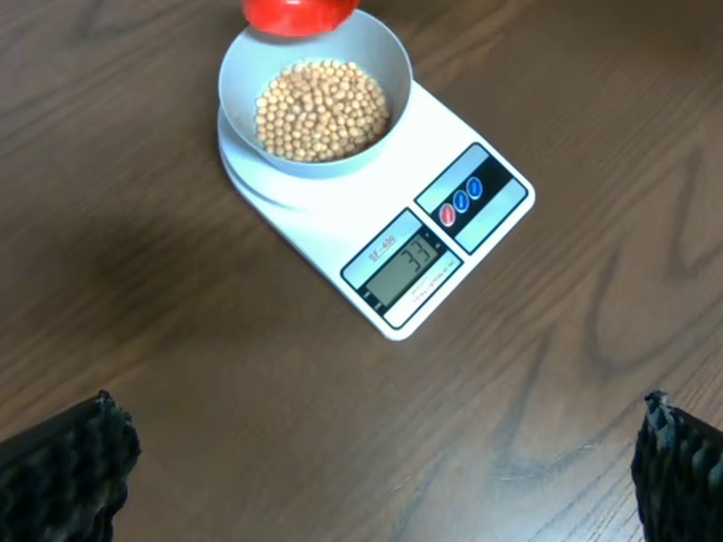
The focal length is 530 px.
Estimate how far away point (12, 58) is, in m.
0.422
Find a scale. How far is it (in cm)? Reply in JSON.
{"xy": [393, 225], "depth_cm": 36.6}
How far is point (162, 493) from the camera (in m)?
0.325
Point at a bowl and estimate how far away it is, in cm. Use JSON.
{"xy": [363, 43], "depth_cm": 35.9}
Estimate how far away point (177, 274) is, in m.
0.370
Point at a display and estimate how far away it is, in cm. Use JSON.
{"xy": [404, 269], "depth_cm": 36.0}
